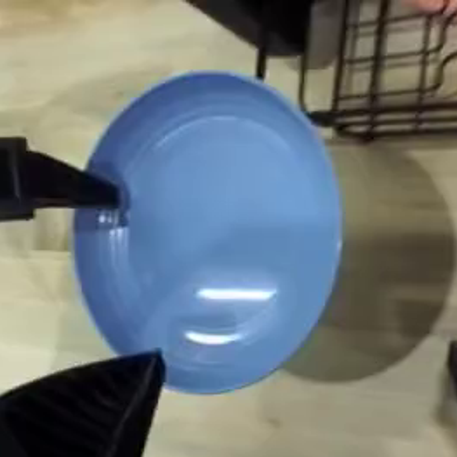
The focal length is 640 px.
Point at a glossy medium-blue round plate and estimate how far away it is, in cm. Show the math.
Pixel: (207, 266)
Endpoints: (207, 73), (207, 391)
Size in pixels = 391 - 73 = 318 px
Actual size ≈ 17.0 cm
Distance = focal length × actual size / size in pixels = 640 × 17.0 / 318 = 34.2 cm
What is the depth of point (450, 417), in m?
0.42
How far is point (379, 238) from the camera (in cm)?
45.3
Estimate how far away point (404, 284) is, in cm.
44.1
